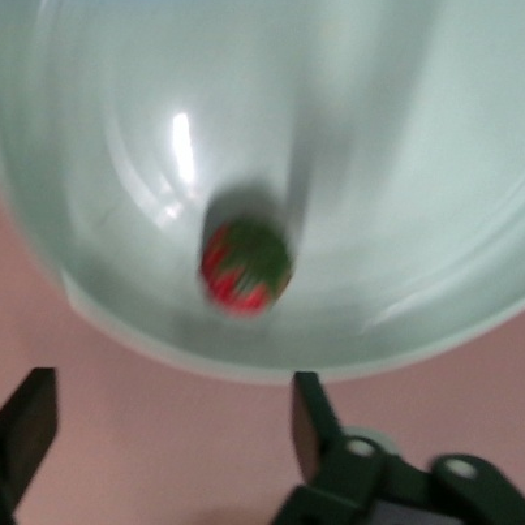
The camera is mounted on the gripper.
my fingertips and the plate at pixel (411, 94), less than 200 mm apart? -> yes
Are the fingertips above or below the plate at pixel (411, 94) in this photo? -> below
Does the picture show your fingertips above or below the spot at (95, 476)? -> above
